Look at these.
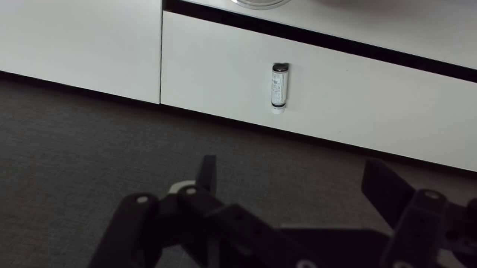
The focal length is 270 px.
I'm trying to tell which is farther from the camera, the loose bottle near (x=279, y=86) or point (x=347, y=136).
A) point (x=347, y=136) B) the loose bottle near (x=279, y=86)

A)

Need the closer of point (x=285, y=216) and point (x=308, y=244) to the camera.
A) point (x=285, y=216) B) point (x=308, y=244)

B)

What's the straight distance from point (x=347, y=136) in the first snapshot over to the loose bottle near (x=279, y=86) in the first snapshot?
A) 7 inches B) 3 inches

A)

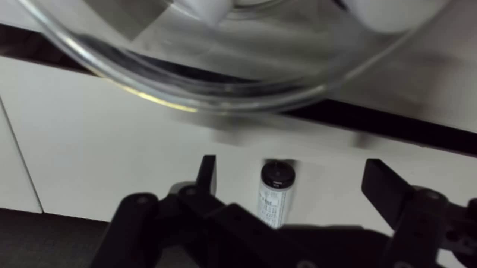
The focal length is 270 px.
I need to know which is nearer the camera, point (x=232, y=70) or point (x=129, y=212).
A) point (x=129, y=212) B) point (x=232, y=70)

A)

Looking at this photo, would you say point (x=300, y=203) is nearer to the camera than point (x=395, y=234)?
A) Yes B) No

B)

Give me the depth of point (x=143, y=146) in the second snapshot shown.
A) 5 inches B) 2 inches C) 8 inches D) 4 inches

C)

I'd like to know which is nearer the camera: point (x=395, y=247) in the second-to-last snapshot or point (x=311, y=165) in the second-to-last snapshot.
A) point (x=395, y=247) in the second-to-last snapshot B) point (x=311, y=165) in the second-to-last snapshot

A)

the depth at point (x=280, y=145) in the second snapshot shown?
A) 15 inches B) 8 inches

B)

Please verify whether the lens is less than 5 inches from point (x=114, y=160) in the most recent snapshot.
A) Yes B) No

B)

